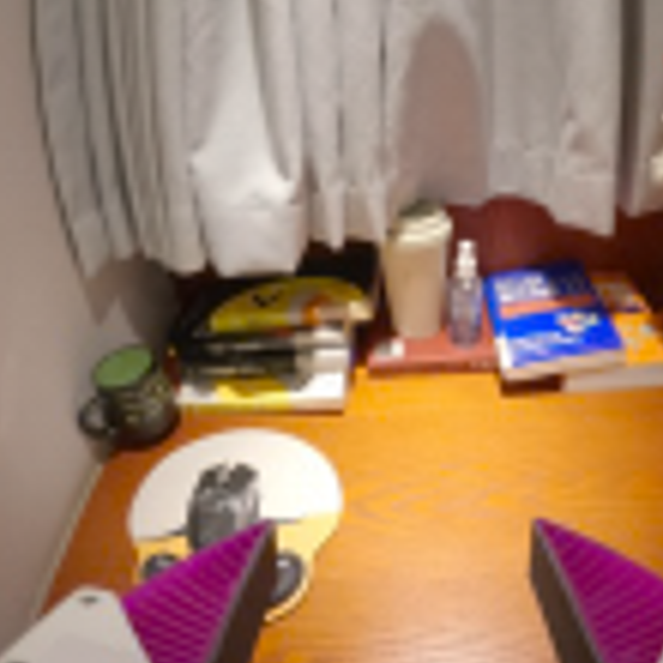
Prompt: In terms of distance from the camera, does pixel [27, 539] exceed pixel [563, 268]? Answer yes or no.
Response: no

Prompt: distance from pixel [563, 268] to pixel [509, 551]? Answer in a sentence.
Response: It's about 43.2 centimetres.

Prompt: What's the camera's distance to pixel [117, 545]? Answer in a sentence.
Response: The camera is 49.5 centimetres from pixel [117, 545].

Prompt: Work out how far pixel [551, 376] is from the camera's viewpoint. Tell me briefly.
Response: Looks like 60.7 centimetres.

